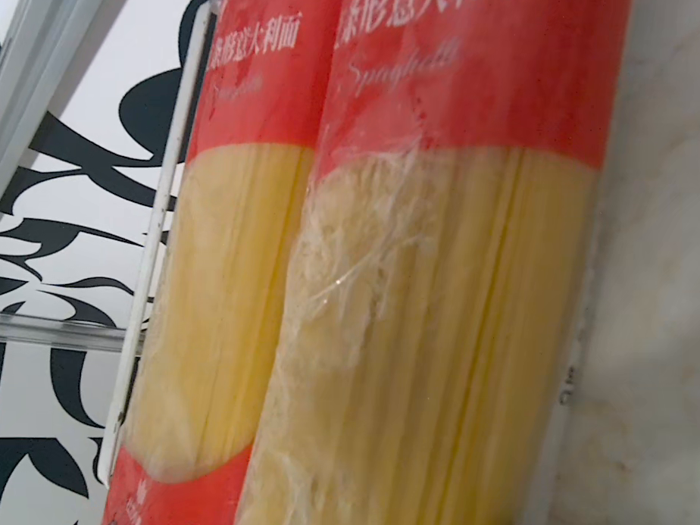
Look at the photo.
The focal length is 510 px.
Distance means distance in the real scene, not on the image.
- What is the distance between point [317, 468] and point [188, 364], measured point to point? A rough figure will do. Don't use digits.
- eight centimetres
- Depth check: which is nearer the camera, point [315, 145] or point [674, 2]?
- point [674, 2]
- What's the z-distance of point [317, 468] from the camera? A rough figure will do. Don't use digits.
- eleven centimetres
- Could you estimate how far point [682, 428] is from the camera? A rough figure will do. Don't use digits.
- nine centimetres
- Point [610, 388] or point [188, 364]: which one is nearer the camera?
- point [610, 388]
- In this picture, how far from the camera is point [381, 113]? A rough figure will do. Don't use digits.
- twelve centimetres
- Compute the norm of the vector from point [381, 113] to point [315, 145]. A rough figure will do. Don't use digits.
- five centimetres
